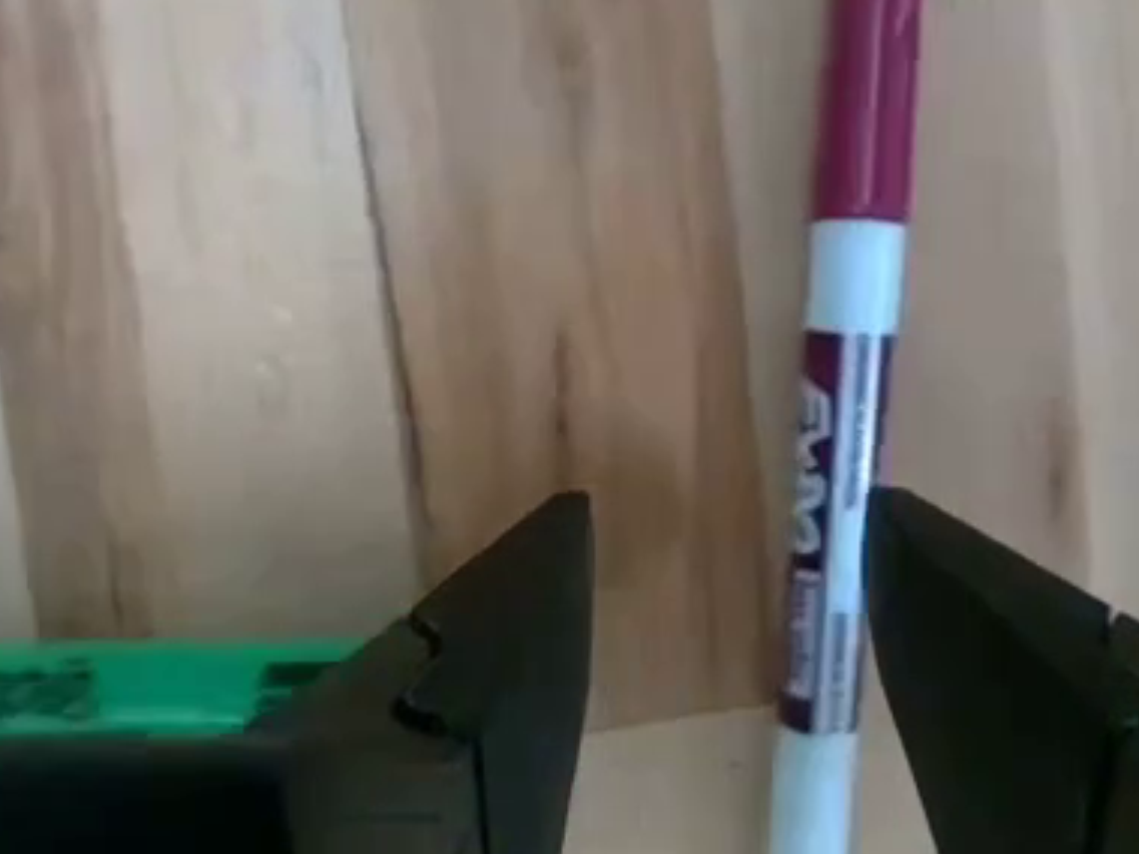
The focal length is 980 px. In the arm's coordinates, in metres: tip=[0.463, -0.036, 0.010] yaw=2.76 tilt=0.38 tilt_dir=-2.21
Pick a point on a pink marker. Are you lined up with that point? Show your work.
Pink marker: at (836, 335)
Going straight down, the gripper lands at: (715, 507)
Gap right in the picture ≈ 0.013 m
Gap up in the picture ≈ 0.022 m
Picture right, in the arm's axes = (cos(yaw), sin(yaw)) = (cos(2.76), sin(2.76)) = (-0.928, 0.372)
Picture up, in the arm's axes = (-sin(yaw), cos(yaw)) = (-0.372, -0.928)
Move = gap right × picture right + gap up × picture up = 0.013 × (-0.928, 0.372) + 0.022 × (-0.372, -0.928) = (-0.020, -0.016) m
Goal = tip + move = (0.463, -0.036) + (-0.020, -0.016) = (0.443, -0.052) m
Length of the move = √((-0.020)² + (-0.016)²) = 0.026 m
Lined up (within 0.02 m)? 0.026 ≥ 0.02, so no
